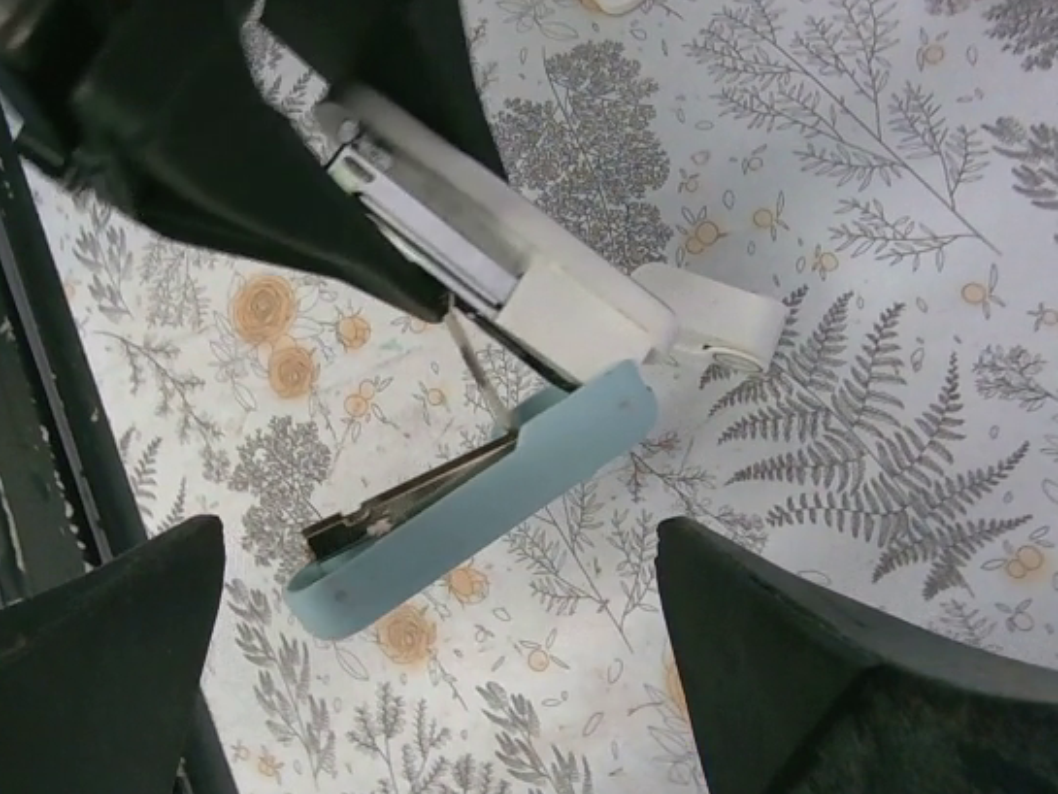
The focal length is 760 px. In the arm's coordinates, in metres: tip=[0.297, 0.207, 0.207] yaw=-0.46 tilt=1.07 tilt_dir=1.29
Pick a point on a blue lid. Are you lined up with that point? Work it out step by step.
Blue lid: pixel (478, 490)
Going straight down, the gripper lands at: (486, 540)
Error right in the picture ≈ 0.000 m
Error up in the picture ≈ 0.012 m
Picture right, in the arm's axes = (cos(yaw), sin(yaw)) = (cos(-0.46), sin(-0.46)) = (0.896, -0.444)
Picture up, in the arm's axes = (-sin(yaw), cos(yaw)) = (0.444, 0.896)
Move = error right · picture right + error up · picture up = 0.000 · (0.896, -0.444) + 0.012 · (0.444, 0.896) = (0.005, 0.011) m
New position = tip + move = (0.297, 0.207) + (0.005, 0.011) = (0.302, 0.218) m
Length of the move = √(0.005² + 0.011²) = 0.012 m
Lined up (within 0.02 m)? 0.012 < 0.02, so yes
